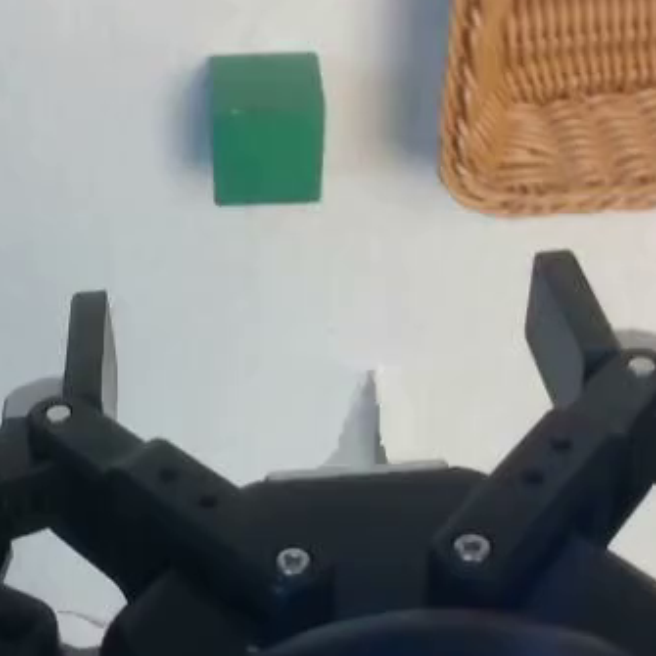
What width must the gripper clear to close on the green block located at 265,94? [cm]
Around 4.9 centimeters, I'd say.

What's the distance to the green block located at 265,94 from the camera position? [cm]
The depth is 53.0 centimeters.

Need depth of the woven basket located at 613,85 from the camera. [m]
0.549 meters.

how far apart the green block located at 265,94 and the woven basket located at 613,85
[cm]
Looks like 16.2 centimeters.

